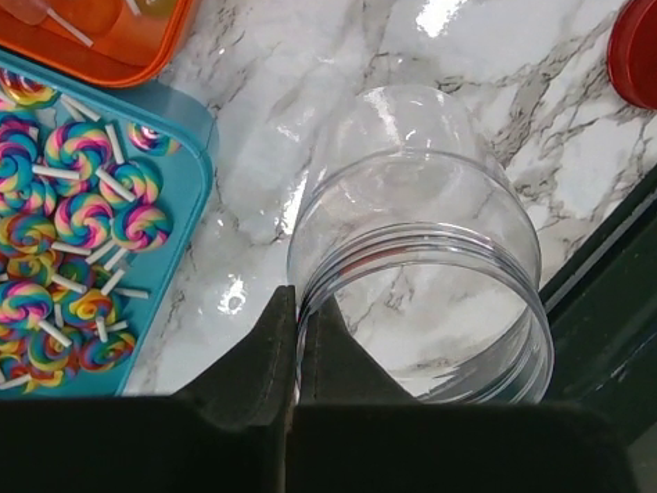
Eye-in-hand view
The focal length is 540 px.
Find the distance between the surface at 642,309 and the camera.
=> The surface at 642,309 sits about 0.331 m away.
From the camera, how far is the surface at 428,310?
=> I'd say 0.311 m.
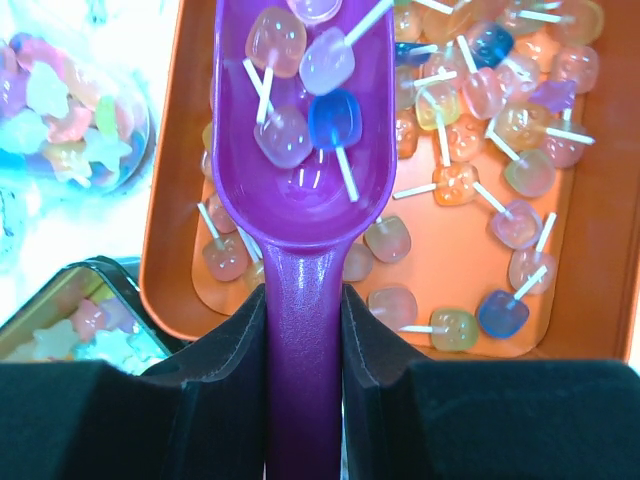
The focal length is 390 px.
Find the distance between the surface at 221,32 and the camera.
=> The surface at 221,32 sits about 0.129 m away.
From the camera, how far is the surface at 425,108?
=> I'd say 0.189 m.
